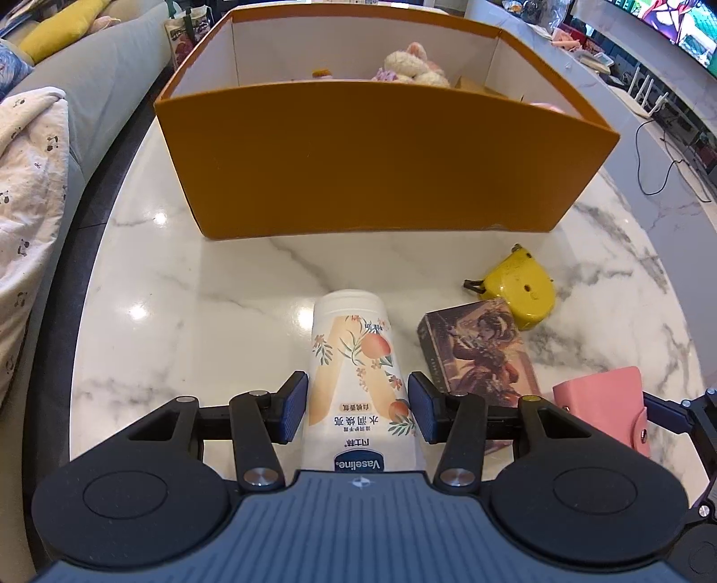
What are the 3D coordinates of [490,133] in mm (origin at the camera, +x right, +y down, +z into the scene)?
(76, -96, 167)

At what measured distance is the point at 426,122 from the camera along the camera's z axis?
0.160 m

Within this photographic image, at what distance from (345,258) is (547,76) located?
0.249 meters

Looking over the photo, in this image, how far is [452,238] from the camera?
9.71 inches

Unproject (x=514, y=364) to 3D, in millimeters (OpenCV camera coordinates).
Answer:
(90, 38, 178)

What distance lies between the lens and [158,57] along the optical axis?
825 mm

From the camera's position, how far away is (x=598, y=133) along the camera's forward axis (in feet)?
0.527

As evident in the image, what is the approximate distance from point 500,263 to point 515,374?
0.080 metres

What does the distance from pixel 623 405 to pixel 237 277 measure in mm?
270

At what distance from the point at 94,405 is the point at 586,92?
172.6 centimetres

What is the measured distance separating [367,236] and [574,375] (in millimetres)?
185

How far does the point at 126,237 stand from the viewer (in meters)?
0.223

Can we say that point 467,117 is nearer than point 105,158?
Yes

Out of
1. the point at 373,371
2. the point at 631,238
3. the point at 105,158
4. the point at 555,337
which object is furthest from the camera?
the point at 105,158

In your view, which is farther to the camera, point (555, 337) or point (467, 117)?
point (555, 337)

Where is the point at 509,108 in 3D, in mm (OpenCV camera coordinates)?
(83, -106, 151)

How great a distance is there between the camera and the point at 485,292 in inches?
8.37

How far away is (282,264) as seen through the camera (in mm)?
222

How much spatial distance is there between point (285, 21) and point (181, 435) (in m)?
0.356

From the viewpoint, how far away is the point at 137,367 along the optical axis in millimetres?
179

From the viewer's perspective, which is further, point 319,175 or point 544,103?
point 544,103

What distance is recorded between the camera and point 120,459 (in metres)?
0.054

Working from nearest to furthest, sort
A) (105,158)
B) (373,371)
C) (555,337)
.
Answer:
(373,371)
(555,337)
(105,158)
